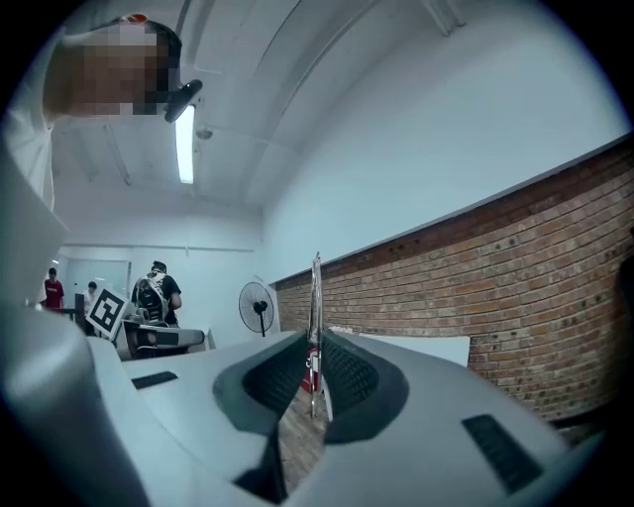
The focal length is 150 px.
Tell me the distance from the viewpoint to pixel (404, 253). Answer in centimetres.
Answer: Around 90.6 centimetres.
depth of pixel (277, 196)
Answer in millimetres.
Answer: Around 2307 millimetres.
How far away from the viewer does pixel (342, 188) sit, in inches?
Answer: Around 46.9 inches.
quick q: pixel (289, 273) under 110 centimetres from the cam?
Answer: No.
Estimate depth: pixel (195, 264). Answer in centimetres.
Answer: Around 200.2 centimetres.
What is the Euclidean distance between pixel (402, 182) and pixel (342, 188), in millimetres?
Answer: Around 521 millimetres.
